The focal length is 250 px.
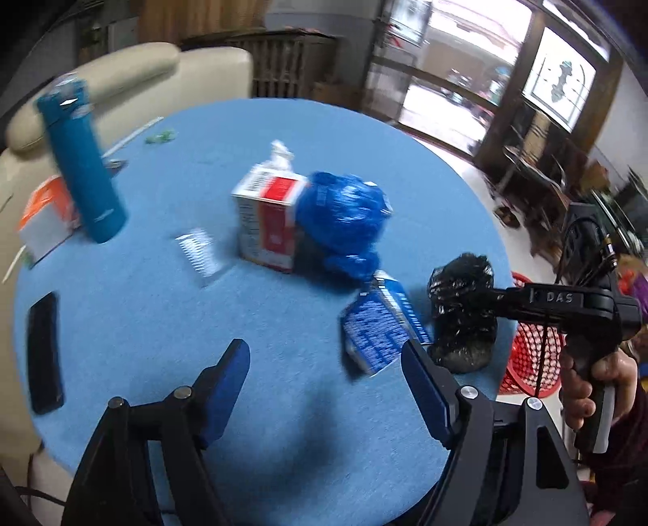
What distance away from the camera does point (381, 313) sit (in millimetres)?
196

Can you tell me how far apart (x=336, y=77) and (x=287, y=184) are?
2381 millimetres

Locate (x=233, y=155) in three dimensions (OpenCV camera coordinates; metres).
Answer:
(-0.149, -0.203, 0.356)

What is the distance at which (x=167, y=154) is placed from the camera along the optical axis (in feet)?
1.137

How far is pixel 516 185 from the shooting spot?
183.8cm

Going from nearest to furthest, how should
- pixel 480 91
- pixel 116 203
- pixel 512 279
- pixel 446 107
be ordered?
pixel 116 203 < pixel 512 279 < pixel 480 91 < pixel 446 107

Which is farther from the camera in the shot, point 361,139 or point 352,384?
point 361,139

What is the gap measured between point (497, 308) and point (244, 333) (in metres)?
0.228

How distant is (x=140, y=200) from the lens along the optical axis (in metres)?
0.272

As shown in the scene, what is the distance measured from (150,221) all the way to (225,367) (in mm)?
268

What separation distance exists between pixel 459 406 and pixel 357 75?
2.563 m

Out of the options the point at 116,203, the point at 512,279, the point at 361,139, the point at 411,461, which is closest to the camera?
the point at 411,461

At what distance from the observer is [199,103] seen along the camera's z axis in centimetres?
58.6

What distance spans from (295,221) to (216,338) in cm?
11.8

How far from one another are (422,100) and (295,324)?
3.136 m

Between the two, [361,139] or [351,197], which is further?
[361,139]

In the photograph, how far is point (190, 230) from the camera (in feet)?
0.832

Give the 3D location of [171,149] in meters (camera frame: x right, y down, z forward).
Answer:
(-0.286, -0.240, 0.357)

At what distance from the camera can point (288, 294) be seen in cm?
22.8

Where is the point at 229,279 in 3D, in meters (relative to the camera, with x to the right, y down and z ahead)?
(-0.091, 0.002, 0.227)

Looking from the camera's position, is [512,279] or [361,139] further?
[361,139]

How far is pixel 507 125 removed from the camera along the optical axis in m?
1.528

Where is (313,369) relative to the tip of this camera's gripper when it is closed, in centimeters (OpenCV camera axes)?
(-0.8, 3.9, 6.1)

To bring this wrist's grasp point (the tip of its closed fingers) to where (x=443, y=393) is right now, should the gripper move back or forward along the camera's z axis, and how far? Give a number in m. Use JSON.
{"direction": "back", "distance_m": 0.058}

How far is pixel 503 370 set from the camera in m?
0.209

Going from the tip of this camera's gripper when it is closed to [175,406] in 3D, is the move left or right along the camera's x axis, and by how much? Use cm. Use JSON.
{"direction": "left", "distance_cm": 4.8}

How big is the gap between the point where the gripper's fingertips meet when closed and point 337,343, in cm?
8.1
